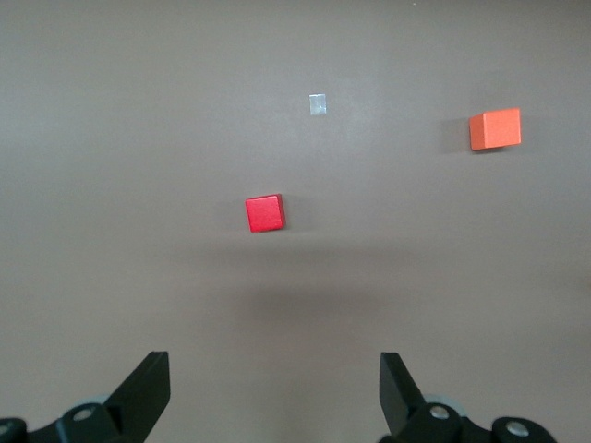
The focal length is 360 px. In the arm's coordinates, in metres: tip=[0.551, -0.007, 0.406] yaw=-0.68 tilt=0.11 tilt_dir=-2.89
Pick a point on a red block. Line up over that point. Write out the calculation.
Red block: at (265, 212)
Spot straight below the gripper: (308, 219)
Gap right in the picture ≈ -0.062 m
Gap up in the picture ≈ 0.018 m
Picture right, in the arm's axes = (cos(yaw), sin(yaw)) = (cos(-0.68), sin(-0.68)) = (0.778, -0.629)
Picture up, in the arm's axes = (-sin(yaw), cos(yaw)) = (0.629, 0.778)
Move = gap right · picture right + gap up · picture up = -0.062 · (0.778, -0.629) + 0.018 · (0.629, 0.778) = (-0.037, 0.053) m
New position = tip + move = (0.551, -0.007) + (-0.037, 0.053) = (0.514, 0.046) m
Length of the move = √((-0.037)² + 0.053²) = 0.065 m
Lined up already (within 0.02 m)? 0.065 ≥ 0.02, so no
